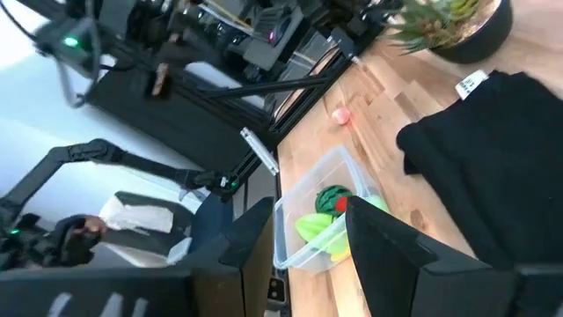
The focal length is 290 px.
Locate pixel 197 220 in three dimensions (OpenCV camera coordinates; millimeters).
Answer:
(-657, 453, 2095)

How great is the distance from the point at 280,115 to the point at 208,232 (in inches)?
47.58

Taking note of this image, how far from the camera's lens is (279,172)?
72.1cm

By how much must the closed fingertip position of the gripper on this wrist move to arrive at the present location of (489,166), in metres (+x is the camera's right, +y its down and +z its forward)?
(0.200, -0.010, 0.186)

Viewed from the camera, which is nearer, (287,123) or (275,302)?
(275,302)

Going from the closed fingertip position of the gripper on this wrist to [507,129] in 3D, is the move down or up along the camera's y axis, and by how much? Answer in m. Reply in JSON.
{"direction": "up", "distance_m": 0.051}

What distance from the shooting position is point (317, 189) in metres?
0.45

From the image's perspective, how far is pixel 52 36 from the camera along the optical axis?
332mm

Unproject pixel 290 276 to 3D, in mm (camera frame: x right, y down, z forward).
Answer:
(6, 202, 488)

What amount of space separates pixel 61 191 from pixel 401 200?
115.26 inches

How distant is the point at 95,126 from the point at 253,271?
3.36m

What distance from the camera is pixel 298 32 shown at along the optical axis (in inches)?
40.90

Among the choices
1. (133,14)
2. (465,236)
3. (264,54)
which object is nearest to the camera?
(465,236)

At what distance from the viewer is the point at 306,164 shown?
2.061 ft

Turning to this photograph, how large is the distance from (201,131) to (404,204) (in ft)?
9.38

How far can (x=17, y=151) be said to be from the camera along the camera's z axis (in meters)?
2.50

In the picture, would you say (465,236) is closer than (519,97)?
Yes

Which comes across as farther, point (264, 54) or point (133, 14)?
point (264, 54)

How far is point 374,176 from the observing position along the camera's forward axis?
0.44 metres

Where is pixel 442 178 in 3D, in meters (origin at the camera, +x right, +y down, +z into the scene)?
(0.179, 0.022, 0.327)

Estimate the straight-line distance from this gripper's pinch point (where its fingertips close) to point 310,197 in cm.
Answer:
35.0

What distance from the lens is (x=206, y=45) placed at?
377 mm

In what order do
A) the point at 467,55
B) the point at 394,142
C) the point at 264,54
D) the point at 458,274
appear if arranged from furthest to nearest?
the point at 264,54
the point at 394,142
the point at 467,55
the point at 458,274

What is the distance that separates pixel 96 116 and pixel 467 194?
3329 millimetres

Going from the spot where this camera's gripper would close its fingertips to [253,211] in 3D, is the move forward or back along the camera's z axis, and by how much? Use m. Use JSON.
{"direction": "back", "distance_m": 0.018}

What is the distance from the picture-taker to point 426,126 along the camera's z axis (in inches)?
14.73

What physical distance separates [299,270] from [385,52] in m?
0.45
